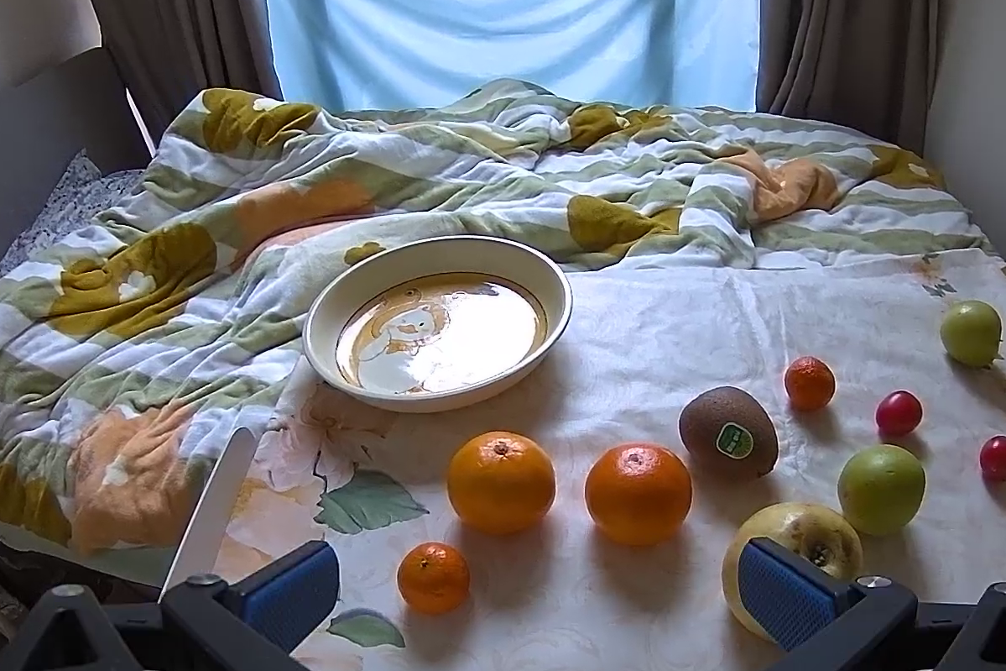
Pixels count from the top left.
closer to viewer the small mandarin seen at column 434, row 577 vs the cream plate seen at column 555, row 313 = small mandarin
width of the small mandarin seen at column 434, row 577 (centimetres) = 3.7
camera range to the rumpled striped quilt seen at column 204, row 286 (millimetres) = 921
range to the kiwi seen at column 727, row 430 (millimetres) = 341
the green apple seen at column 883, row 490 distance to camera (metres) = 0.300
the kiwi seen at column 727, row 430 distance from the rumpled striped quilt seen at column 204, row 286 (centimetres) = 90.3
